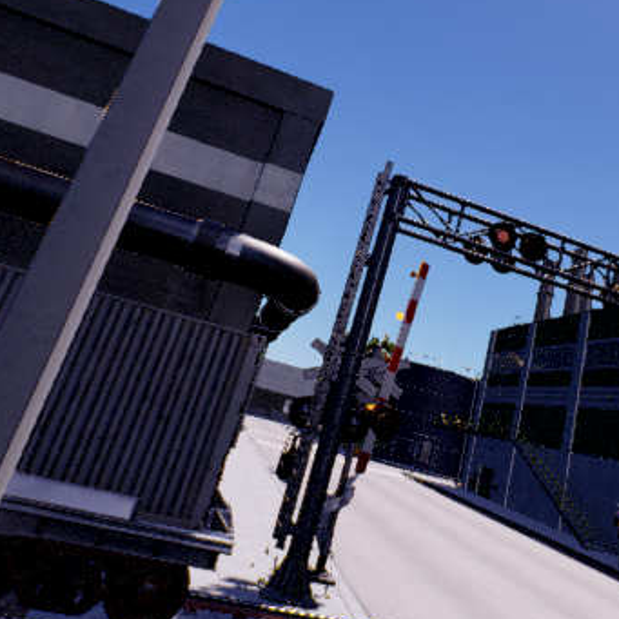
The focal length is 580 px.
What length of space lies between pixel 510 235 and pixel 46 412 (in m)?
9.51

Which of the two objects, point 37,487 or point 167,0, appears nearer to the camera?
point 167,0

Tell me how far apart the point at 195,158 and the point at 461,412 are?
66958mm

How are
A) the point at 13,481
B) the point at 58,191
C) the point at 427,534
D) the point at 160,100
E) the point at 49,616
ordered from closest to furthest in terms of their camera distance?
the point at 160,100
the point at 13,481
the point at 49,616
the point at 58,191
the point at 427,534

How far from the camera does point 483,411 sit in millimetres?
54827

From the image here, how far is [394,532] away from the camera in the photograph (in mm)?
23983

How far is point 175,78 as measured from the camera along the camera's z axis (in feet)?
7.58

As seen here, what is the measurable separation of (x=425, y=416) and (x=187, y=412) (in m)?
68.2

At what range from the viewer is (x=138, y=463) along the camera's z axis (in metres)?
8.67

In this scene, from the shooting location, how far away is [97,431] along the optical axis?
8650mm

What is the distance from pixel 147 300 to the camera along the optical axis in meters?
13.6

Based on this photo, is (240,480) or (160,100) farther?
(240,480)

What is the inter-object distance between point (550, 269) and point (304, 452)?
696 centimetres

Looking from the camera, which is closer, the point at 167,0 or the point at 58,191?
the point at 167,0

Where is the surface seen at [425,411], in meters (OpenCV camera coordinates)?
(14.92, 12.39, 73.98)

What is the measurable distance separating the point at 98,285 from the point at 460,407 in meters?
67.1

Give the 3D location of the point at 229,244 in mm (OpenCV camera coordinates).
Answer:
(-1562, -1414, 12371)

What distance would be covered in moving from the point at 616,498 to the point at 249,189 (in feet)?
102

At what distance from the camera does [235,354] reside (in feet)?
29.4

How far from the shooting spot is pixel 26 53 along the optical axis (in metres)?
13.8

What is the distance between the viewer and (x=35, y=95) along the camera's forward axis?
13732 mm

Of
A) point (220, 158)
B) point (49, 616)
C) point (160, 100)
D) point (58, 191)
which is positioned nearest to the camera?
point (160, 100)

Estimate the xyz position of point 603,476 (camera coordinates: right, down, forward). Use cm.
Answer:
(1830, 1030, 3530)
